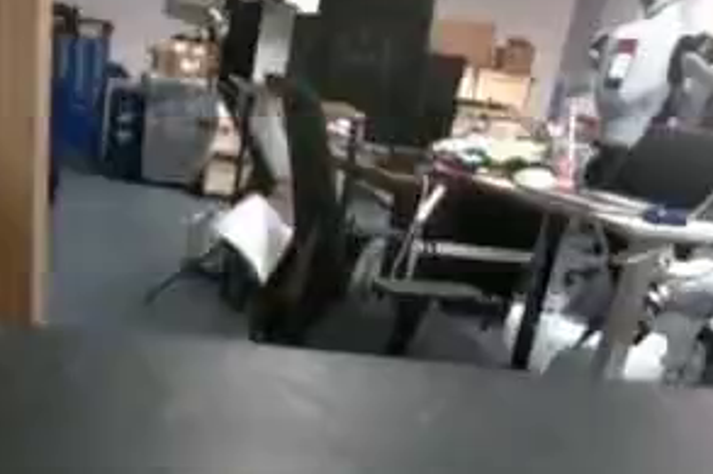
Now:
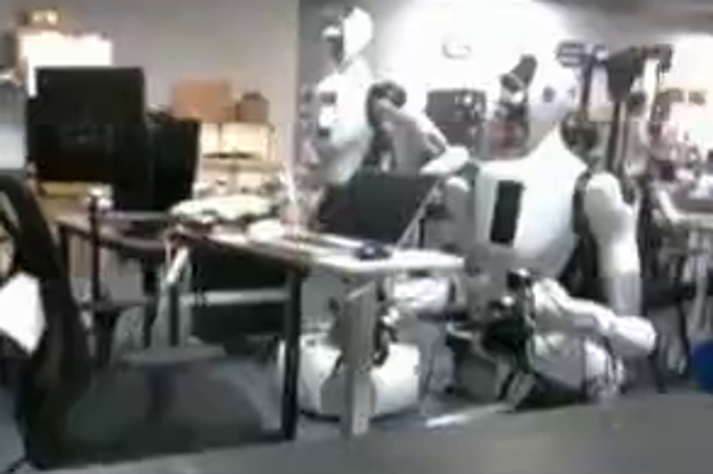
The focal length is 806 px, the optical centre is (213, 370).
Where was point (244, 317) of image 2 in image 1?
[477, 274]
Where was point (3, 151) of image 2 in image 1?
[266, 66]
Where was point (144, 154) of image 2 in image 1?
[420, 80]
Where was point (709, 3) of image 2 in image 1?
out of view
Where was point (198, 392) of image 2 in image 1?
[439, 333]
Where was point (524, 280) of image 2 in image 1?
out of view
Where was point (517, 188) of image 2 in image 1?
out of view
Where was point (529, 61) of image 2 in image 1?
out of view
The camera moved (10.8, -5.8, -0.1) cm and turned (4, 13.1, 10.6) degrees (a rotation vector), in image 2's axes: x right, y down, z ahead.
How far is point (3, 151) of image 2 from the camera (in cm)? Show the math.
Same point in image 1: (266, 66)
Lens distortion: small
Corrected for the turn = (266, 66) rotated by (-4, -13.1, -10.6) degrees = (30, 136)
Shift in x = 30 − 3 = 27 px
Pixels from centre = 30 − 213 = -183 px
Depth = (focal length × move right − pixels from centre × move ahead) / shift = (806 × 10.8 − (-183) × (-0.1)) / 27 = (8704.8 − 18.3) / 27 = 8686.5 / 27 = 321.7 cm
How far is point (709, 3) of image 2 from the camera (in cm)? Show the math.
Same point in image 1: out of view, so can't triangulate
Depth by eye ≈ 578.7 cm
